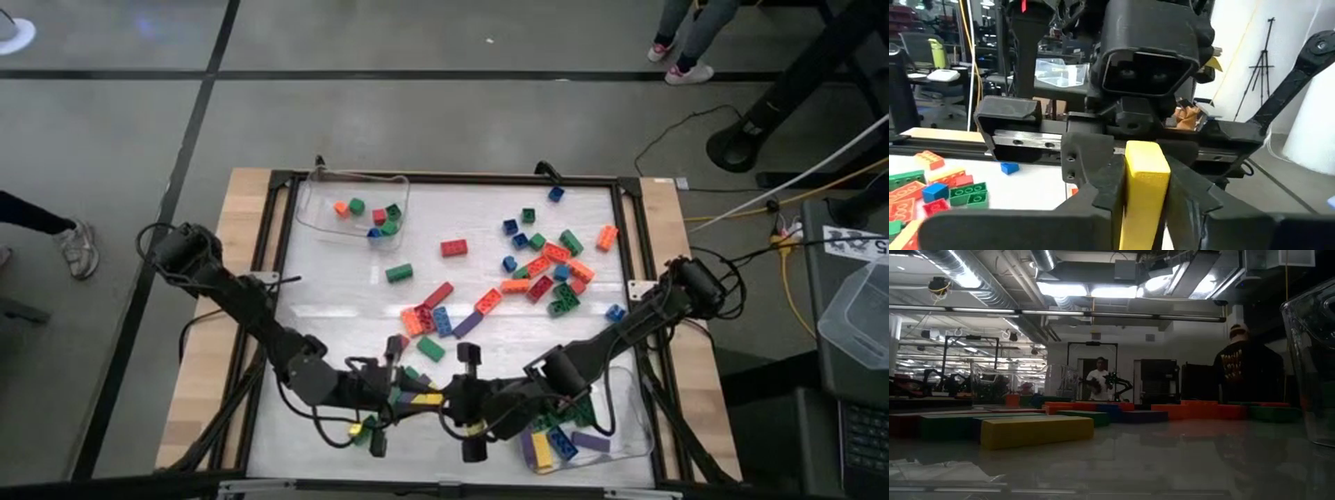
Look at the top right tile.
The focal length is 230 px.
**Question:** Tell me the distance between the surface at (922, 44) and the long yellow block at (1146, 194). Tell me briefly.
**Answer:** 8.3 feet

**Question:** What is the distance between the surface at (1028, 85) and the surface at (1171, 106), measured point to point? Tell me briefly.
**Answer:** ~1.5 feet

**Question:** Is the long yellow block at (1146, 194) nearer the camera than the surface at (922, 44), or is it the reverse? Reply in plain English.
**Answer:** The long yellow block at (1146, 194), by the look of it.

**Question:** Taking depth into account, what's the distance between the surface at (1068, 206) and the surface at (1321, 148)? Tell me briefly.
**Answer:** Best guess: 11.1 feet.

